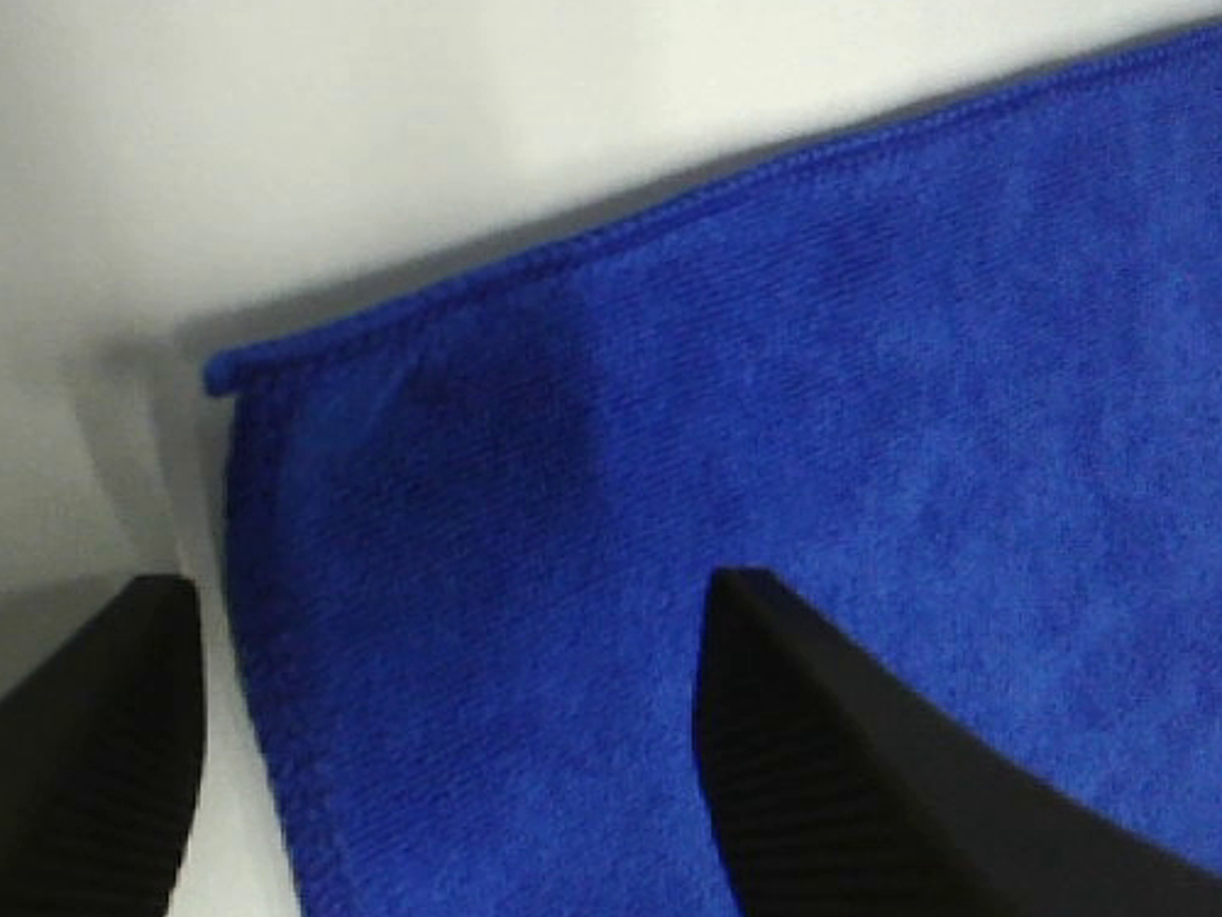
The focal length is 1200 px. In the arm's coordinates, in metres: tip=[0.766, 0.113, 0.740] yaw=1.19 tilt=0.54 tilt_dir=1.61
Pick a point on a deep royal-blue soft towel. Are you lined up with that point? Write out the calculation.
Deep royal-blue soft towel: pixel (905, 368)
Where the gripper would land: (366, 606)
Offset right in the picture ≈ 0.087 m
Offset up in the picture ≈ 0.021 m
Picture right, in the arm's axes = (cos(yaw), sin(yaw)) = (cos(1.19), sin(1.19)) = (0.372, 0.928)
Picture up, in the arm's axes = (-sin(yaw), cos(yaw)) = (-0.928, 0.372)
Move = offset right × picture right + offset up × picture up = 0.087 × (0.372, 0.928) + 0.021 × (-0.928, 0.372) = (0.013, 0.089) m
Goal = tip + move = (0.766, 0.113) + (0.013, 0.089) = (0.779, 0.202) m
Length of the move = √(0.013² + 0.089²) = 0.090 m
Lined up (within 0.02 m)? 0.090 ≥ 0.02, so no
